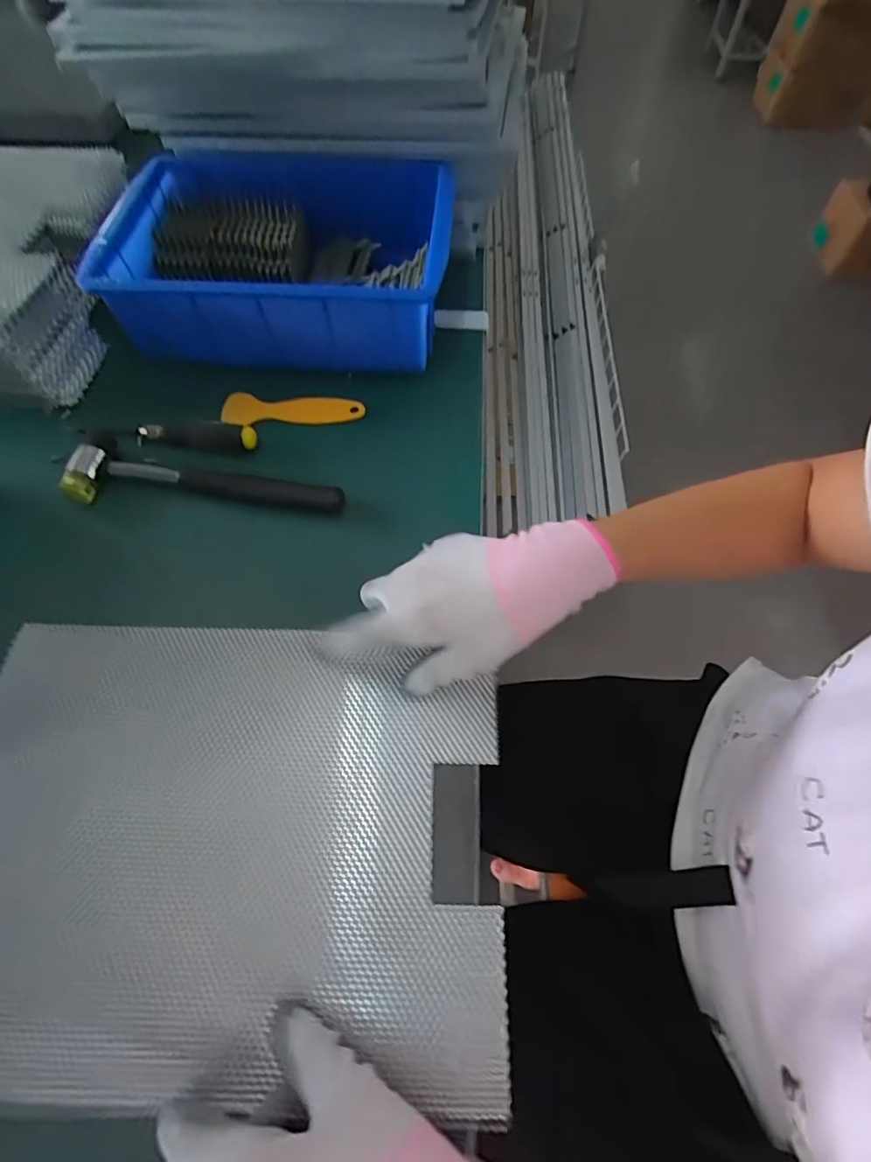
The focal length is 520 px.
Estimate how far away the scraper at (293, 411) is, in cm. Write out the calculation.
Edges: (222, 407), (365, 415)
Actual size: about 12.7 cm
Size in pixels = sqrt((365 - 222)^2 + (415 - 407)^2) = 143 px
Distance = focal length * actual size / size in pixels = 520 * 12.7 / 143 = 46.2 cm
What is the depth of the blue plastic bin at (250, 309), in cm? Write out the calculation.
Edges: (83, 255), (445, 272)
Actual size: about 35.2 cm
Size in pixels = sqrt((445 - 83)^2 + (272 - 255)^2) = 362 px
Distance = focal length * actual size / size in pixels = 520 * 35.2 / 362 = 50.6 cm
